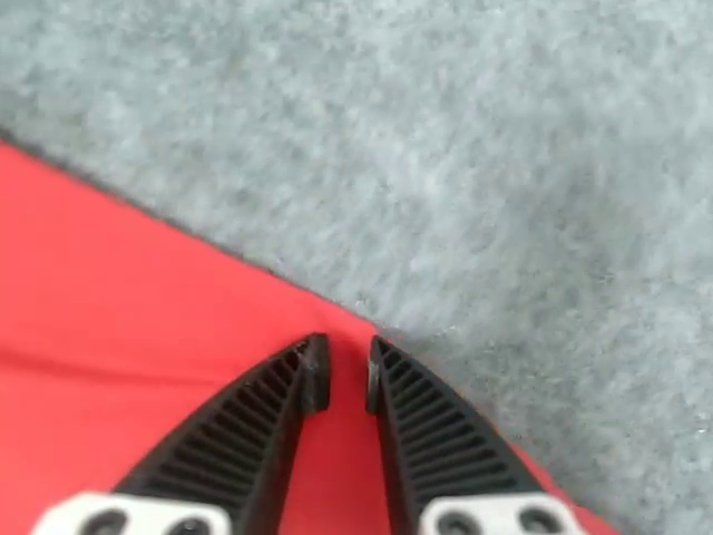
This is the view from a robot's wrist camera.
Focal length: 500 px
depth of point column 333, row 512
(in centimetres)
12.1 cm.
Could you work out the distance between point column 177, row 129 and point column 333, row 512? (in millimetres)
96 mm.
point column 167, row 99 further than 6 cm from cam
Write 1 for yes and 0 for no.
1
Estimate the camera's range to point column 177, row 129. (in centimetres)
11.1 cm.
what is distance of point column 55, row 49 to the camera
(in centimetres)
10.6 cm.
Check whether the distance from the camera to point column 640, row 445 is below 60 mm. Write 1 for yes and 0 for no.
0
